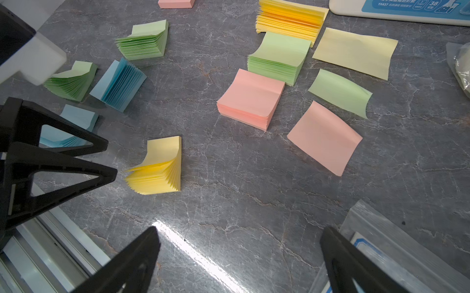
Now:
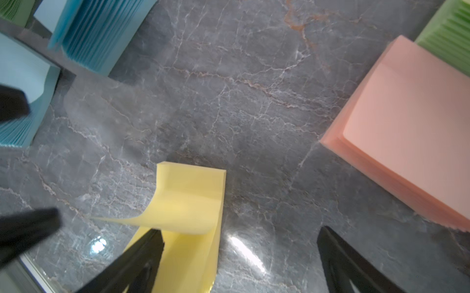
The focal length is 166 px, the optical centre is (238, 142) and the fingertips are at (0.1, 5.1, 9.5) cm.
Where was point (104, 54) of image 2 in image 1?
[122, 101]
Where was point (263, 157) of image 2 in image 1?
[198, 127]
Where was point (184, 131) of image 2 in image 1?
[160, 126]
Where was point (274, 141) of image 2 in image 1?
[202, 119]
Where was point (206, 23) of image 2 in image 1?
[169, 81]
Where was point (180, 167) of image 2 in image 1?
[158, 140]
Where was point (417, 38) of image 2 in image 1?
[247, 69]
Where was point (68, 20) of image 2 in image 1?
[109, 89]
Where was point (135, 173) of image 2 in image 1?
[136, 153]
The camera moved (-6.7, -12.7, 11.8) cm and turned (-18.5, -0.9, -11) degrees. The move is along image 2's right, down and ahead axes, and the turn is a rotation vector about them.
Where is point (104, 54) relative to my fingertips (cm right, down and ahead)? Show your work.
In image 1: (122, 101)
Lens distortion: small
Without the rotation = (122, 101) rotated by (18.5, 0.9, 11) degrees = (123, 11)
Parallax in y = 11 - 54 = -43 px
Pixels from centre = 11 - 142 = -131 px
Depth = (focal length * move down - pixels from centre * move ahead) / parallax = (166 * (-12.7) - (-131) * 11.8) / (-43) = (-2108.2 - (-1545.8)) / (-43) = -562.4 / (-43) = 13.1 cm
Right of the camera ≈ -10.7 cm
Down from the camera ≈ -6.5 cm
From the fingertips = (right, down, depth) - fingertips = (-10.7, -6.5, 13.1) - (0.1, 5.1, 9.5) = (-10.8, -11.6, 3.6) cm
Between the fingers? no
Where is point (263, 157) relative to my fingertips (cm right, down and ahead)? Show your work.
In image 1: (198, 127)
Lens distortion: small
Without the rotation = (198, 127) rotated by (18.5, 0.9, 11) degrees = (206, 62)
Parallax in y = 62 - 157 = -95 px
Pixels from centre = 62 - 142 = -80 px
Depth = (focal length * move down - pixels from centre * move ahead) / parallax = (166 * (-12.7) - (-80) * 11.8) / (-95) = (-2108.2 - (-944)) / (-95) = -1164.2 / (-95) = 12.3 cm
Right of the camera = (x - centre x) * depth / focal length = (263 - 238) * 12.3 / 166 = 1.9 cm
Down from the camera = (y - centre y) * depth / focal length = (157 - 142) * 12.3 / 166 = 1.1 cm
From the fingertips = (right, down, depth) - fingertips = (1.9, 1.1, 12.3) - (0.1, 5.1, 9.5) = (1.8, -4.0, 2.8) cm
Between the fingers? no
